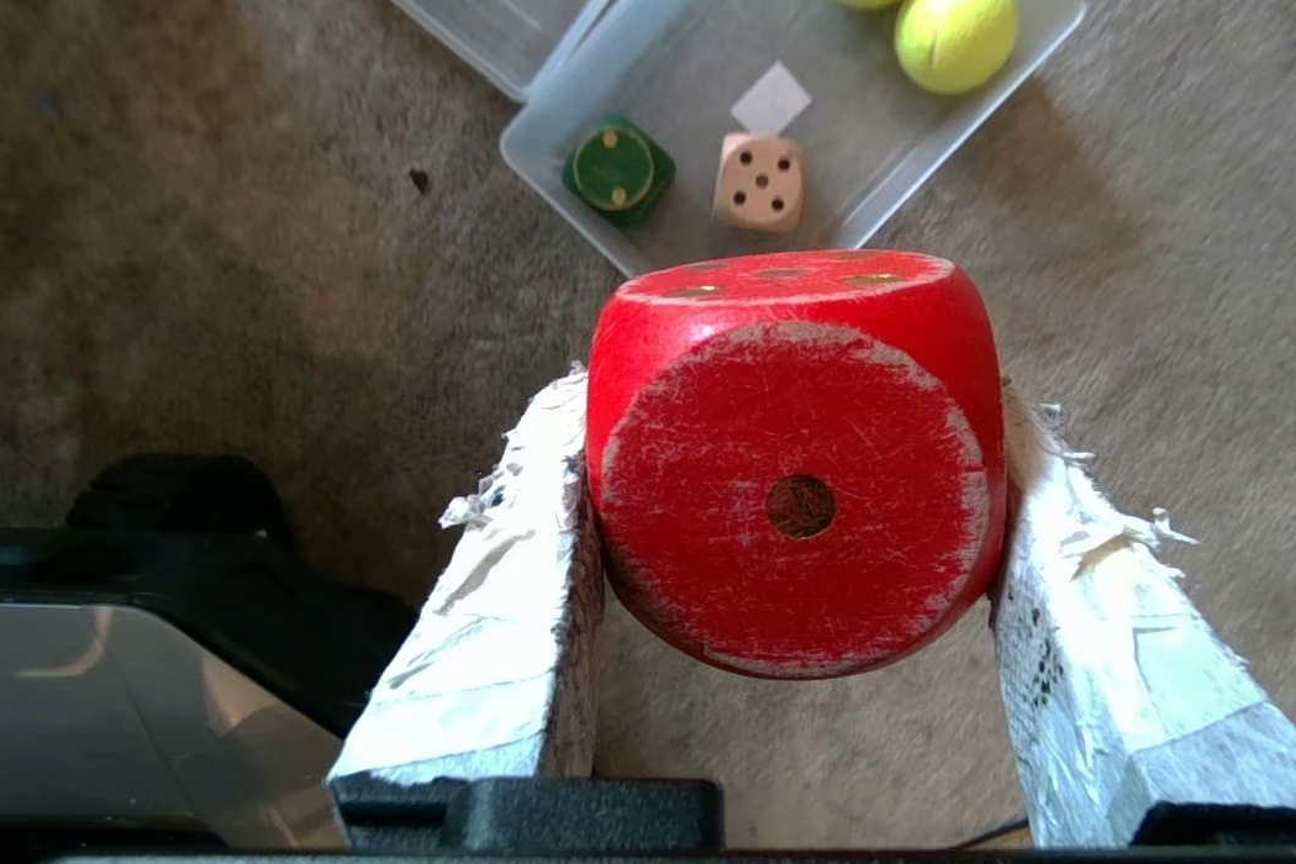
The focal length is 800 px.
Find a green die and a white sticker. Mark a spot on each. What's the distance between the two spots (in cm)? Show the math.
Green die: pixel (616, 168), depth ≈ 43.9 cm
White sticker: pixel (775, 100), depth ≈ 48.0 cm
Difference across the image ≈ 10.6 cm
Depth difference = 48.0 − 43.9 = 4.1 cm
Distance = √(difference across the image² + depth difference²) = √(10.6² + 4.1²) = 11.4 cm
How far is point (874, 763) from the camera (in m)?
0.60
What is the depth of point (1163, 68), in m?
0.48
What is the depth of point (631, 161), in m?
0.44
